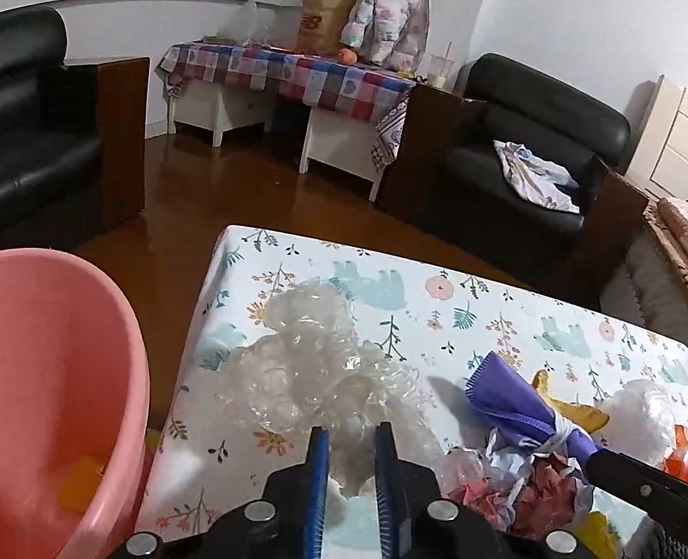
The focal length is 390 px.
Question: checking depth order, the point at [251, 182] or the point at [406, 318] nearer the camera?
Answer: point at [406, 318]

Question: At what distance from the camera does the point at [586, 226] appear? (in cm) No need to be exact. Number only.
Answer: 113

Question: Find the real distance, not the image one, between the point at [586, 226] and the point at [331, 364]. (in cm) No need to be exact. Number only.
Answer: 132

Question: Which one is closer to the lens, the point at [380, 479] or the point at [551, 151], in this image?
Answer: point at [380, 479]

